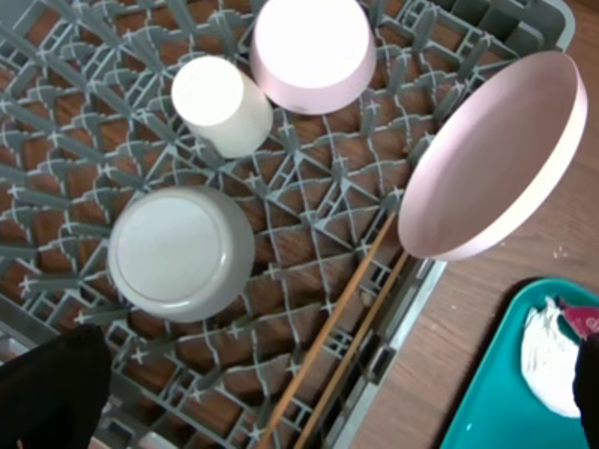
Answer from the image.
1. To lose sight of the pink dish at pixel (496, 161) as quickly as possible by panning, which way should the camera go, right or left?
left
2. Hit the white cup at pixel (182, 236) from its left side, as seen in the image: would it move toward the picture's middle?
yes
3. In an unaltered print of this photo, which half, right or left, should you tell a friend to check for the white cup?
left
